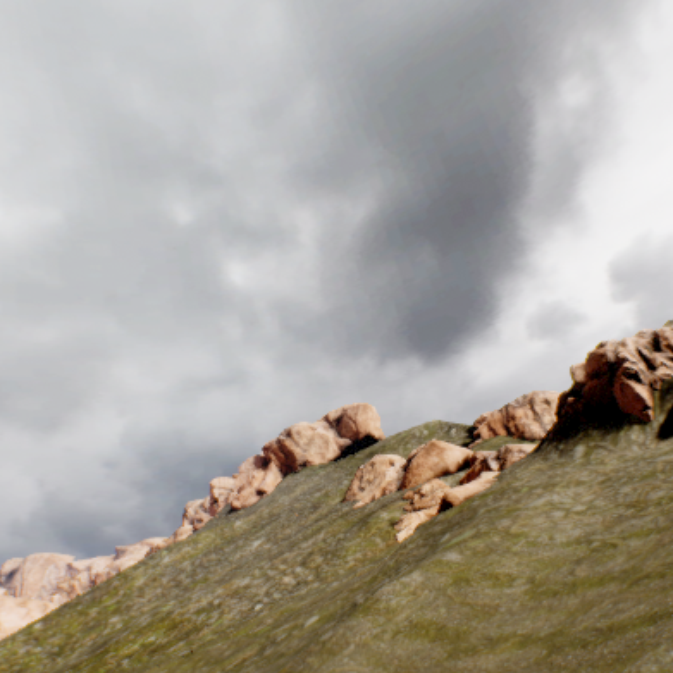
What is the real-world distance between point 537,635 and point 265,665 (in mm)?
13208

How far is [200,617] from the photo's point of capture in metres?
45.8

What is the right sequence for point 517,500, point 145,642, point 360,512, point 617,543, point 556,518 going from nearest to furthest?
1. point 617,543
2. point 556,518
3. point 517,500
4. point 145,642
5. point 360,512

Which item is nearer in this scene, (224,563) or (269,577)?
(269,577)

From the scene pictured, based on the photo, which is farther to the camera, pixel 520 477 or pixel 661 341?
pixel 661 341

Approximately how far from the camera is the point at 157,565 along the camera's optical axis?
78.8m

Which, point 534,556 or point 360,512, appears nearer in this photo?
point 534,556

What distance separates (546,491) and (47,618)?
7330 cm

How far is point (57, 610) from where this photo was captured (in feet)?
244

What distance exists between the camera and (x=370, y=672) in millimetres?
12426

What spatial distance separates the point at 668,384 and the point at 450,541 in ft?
51.0

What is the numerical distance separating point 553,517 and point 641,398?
11703mm

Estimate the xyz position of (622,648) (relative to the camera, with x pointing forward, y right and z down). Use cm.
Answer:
(799, 450, 493)

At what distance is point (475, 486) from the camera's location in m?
31.7

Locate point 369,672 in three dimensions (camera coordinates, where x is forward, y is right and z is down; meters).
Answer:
(12.45, 0.81, 8.01)

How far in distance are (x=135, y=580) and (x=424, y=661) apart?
74896 mm

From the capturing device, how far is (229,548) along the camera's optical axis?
78842 mm

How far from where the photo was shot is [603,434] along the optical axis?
28902mm

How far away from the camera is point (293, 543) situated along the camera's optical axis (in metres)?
63.8

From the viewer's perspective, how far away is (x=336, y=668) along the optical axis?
13293 millimetres

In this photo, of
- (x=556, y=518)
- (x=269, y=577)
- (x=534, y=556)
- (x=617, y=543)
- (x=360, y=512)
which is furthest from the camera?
(x=360, y=512)

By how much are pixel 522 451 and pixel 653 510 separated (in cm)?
3646

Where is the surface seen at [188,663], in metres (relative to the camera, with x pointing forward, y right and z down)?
(28.82, -7.77, 17.58)
